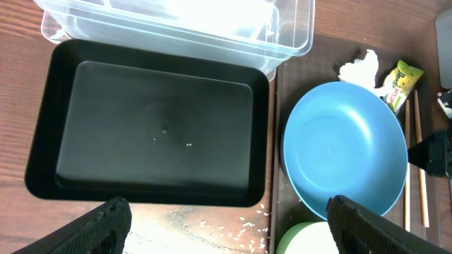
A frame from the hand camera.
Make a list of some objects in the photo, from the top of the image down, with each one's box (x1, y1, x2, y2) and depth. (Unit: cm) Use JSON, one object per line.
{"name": "clear plastic container", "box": [34, 0, 315, 80], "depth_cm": 37.0}
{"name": "black rectangular tray", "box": [270, 35, 441, 253], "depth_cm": 37.4}
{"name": "black rectangular tray", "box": [25, 40, 269, 207], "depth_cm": 30.7}
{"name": "crumpled white tissue", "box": [338, 49, 389, 97], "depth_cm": 36.3}
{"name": "green snack packet", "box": [383, 60, 424, 114], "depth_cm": 40.2}
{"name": "blue plate", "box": [282, 82, 408, 219], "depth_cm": 37.1}
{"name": "wooden chopstick", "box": [415, 90, 429, 227], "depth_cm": 39.5}
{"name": "wooden chopstick", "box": [404, 99, 410, 231], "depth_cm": 38.0}
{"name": "green bowl", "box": [276, 222, 338, 254], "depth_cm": 29.2}

